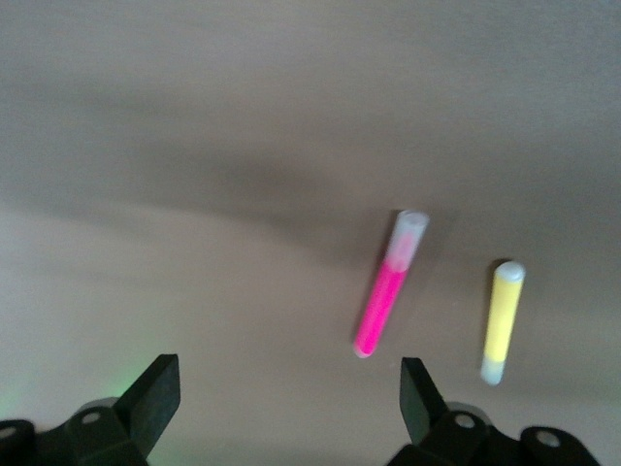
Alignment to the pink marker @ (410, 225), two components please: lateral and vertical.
6.4 cm to the right and 6.5 cm up to line up with the pink marker @ (410, 225).
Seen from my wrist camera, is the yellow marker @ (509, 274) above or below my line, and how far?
Estimate: 3.4 cm up.
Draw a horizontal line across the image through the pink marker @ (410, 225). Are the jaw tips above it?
No.
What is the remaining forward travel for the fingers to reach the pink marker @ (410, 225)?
About 4.9 cm.
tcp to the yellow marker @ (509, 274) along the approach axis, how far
Around 6.5 cm to go.
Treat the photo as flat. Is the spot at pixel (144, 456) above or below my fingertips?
In the photo, the spot at pixel (144, 456) is below the fingertips.
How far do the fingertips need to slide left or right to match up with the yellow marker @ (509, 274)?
It's 12.9 cm to the right.
